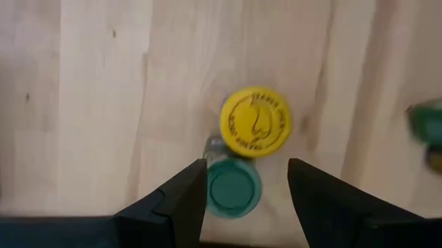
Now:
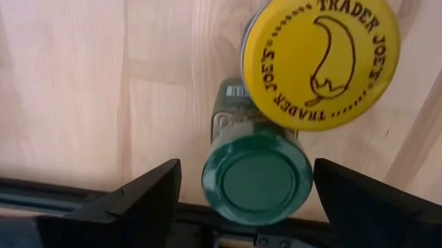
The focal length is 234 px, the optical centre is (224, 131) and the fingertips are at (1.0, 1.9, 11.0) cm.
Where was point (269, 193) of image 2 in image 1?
[239, 195]
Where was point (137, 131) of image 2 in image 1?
[143, 177]
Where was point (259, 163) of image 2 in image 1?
[231, 175]
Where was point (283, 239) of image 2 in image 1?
out of view
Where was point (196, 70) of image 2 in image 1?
[189, 131]
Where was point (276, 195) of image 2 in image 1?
[241, 195]
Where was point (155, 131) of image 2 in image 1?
[158, 177]
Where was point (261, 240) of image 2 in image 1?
out of view
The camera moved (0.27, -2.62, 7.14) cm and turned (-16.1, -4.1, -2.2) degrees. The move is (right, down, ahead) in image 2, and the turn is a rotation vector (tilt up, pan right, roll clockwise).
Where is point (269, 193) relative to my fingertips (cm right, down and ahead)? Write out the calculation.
Same point in image 1: (239, 195)
Lens distortion: small
Corrected for the turn = (239, 195) rotated by (16.1, 4.1, 2.2) degrees = (254, 129)
Disparity in y = 129 − 193 = -64 px
Pixels from centre = 129 − 131 = -2 px
Depth = (focal length × move down − pixels from centre × move ahead) / disparity = (234 × (-2.62) − (-2) × 7.14) / (-64) = (-613.08 − (-14.28)) / (-64) = -598.8 / (-64) = 9.4 cm
Right of the camera = (x − centre x) × depth / focal length = (269 − 224) × 9.4 / 234 = 1.8 cm
Down from the camera = (y − centre y) × depth / focal length = (193 − 131) × 9.4 / 234 = 2.5 cm
Offset = (right, down, depth) − fingertips = (1.8, 2.5, 9.4) − (1.0, 1.9, 11.0) = (0.8, 0.6, -1.6) cm
Is that point where the fingertips would close? yes
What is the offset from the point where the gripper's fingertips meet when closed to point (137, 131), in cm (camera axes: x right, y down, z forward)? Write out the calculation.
Same point in image 1: (143, 177)
Lens distortion: small
Corrected for the turn = (143, 177) rotated by (16.1, 4.1, 2.2) degrees = (162, 108)
Disparity in x = 162 − 137 = 25 px
Pixels from centre = 162 − 224 = -62 px
Depth = (focal length × move right − pixels from centre × move ahead) / disparity = (234 × 0.27 − (-62) × 7.14) / 25 = (63.18 − (-442.68)) / 25 = 505.86 / 25 = 20.2 cm
Right of the camera = (x − centre x) × depth / focal length = (137 − 224) × 20.2 / 234 = -7.5 cm
Down from the camera = (y − centre y) × depth / focal length = (131 − 131) × 20.2 / 234 = 0.0 cm
Offset = (right, down, depth) − fingertips = (-7.5, 0.0, 20.2) − (1.0, 1.9, 11.0) = (-8.5, -1.9, 9.2) cm
Is that point where the fingertips would close? no
